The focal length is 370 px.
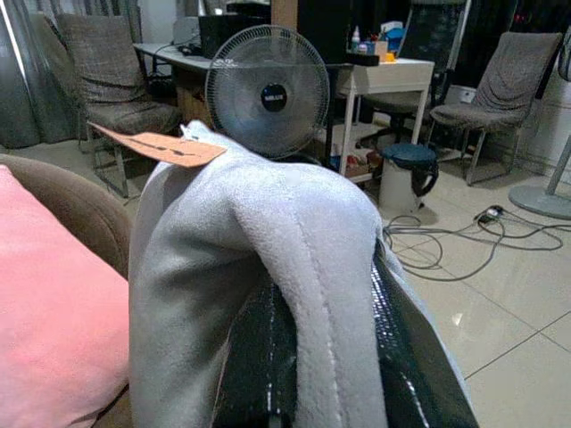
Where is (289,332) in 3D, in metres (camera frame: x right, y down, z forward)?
(0.000, 0.020, 0.060)

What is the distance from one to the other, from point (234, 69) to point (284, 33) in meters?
0.216

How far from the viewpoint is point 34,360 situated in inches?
17.19

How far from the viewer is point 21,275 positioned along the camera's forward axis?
19.00 inches

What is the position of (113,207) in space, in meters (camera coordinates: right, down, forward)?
(-0.333, -0.011, 0.698)

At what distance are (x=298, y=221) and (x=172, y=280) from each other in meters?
0.047

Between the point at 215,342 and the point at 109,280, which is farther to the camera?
the point at 109,280

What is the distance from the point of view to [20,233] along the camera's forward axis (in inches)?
20.30

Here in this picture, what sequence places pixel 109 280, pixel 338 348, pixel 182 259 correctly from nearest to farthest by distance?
pixel 338 348 → pixel 182 259 → pixel 109 280

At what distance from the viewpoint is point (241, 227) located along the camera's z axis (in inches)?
2.91

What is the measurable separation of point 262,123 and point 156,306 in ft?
4.152

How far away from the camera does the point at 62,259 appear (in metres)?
0.519

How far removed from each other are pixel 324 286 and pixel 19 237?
591mm

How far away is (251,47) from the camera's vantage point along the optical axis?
1245 mm

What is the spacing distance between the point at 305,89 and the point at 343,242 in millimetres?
1343

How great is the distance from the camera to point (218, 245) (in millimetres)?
86

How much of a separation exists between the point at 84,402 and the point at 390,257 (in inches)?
19.72

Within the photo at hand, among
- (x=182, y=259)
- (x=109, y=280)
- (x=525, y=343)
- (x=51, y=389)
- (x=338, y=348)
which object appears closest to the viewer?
(x=338, y=348)

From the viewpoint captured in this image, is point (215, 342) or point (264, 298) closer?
point (264, 298)

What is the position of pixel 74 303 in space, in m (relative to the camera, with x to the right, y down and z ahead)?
(-0.287, 0.122, 0.490)

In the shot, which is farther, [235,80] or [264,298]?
[235,80]

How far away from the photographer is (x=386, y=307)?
6.2 centimetres

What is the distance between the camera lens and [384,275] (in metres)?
0.068
